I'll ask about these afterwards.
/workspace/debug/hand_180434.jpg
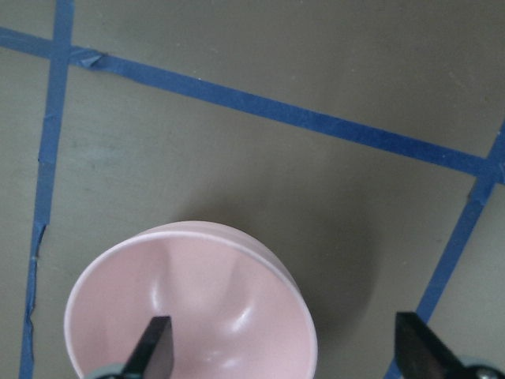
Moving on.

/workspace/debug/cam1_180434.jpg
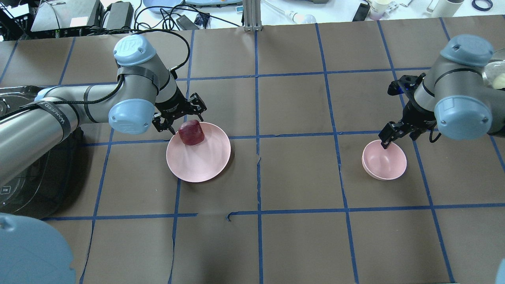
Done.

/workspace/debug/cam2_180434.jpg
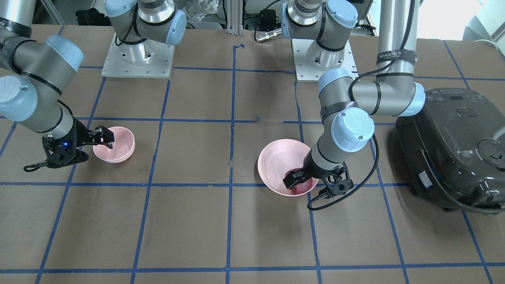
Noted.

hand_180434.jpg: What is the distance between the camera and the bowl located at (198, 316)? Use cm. 23 cm
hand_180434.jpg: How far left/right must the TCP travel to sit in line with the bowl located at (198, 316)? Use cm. left by 5 cm
